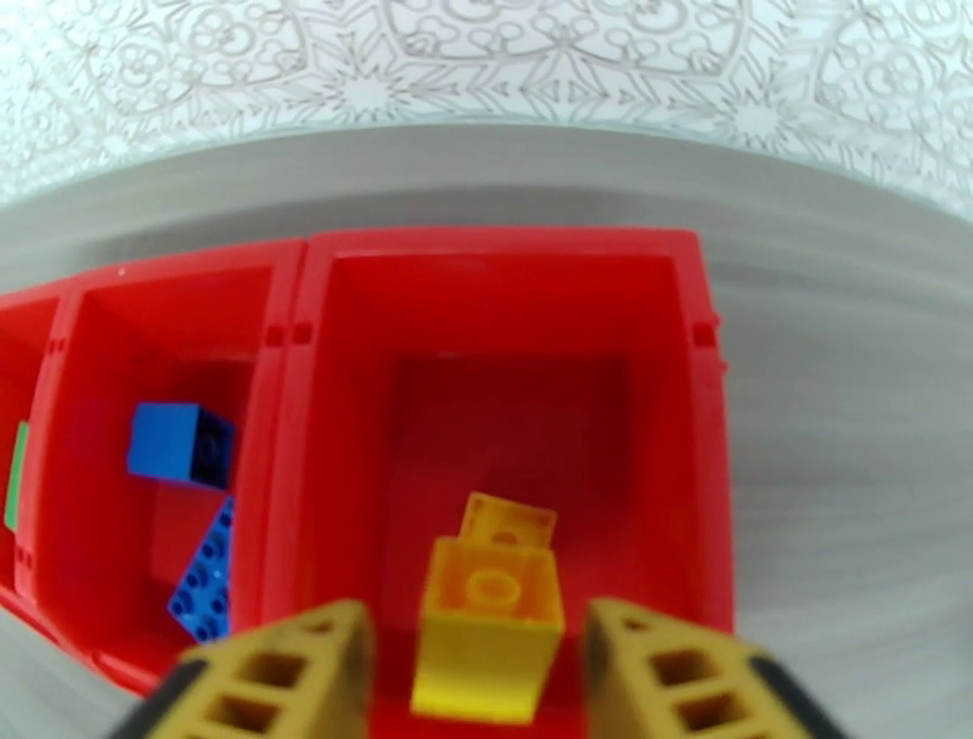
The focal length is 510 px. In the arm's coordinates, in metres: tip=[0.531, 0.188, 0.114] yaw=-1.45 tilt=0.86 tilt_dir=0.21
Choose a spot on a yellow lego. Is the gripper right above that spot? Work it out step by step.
Yellow lego: pixel (487, 626)
Going straight down, the gripper lands at: (495, 623)
Gap right in the picture ≈ -0.002 m
Gap up in the picture ≈ -0.001 m
Picture right, in the arm's axes = (cos(yaw), sin(yaw)) = (cos(-1.45), sin(-1.45)) = (0.121, -0.993)
Picture up, in the arm's axes = (-sin(yaw), cos(yaw)) = (0.993, 0.121)
Move = gap right × picture right + gap up × picture up = -0.002 × (0.121, -0.993) + (-0.001) × (0.993, 0.121) = (-0.001, 0.002) m
Target = tip + move = (0.531, 0.188) + (-0.001, 0.002) = (0.530, 0.190) m
Length of the move = √((-0.001)² + 0.002²) = 0.002 m
Lined up (within 0.02 m)? 0.002 < 0.02, so yes
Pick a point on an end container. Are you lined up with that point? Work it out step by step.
End container: pixel (702, 426)
Going straight down, the gripper lands at: (495, 623)
Gap right in the picture ≈ 0.052 m
Gap up in the picture ≈ 0.043 m
Picture right, in the arm's axes = (cos(yaw), sin(yaw)) = (cos(-1.45), sin(-1.45)) = (0.121, -0.993)
Picture up, in the arm's axes = (-sin(yaw), cos(yaw)) = (0.993, 0.121)
Move = gap right × picture right + gap up × picture up = 0.052 × (0.121, -0.993) + 0.043 × (0.993, 0.121) = (0.049, -0.046) m
Target = tip + move = (0.531, 0.188) + (0.049, -0.046) = (0.580, 0.142) m
Length of the move = √(0.049² + (-0.046)²) = 0.067 m
Lined up (within 0.02 m)? 0.067 ≥ 0.02, so no
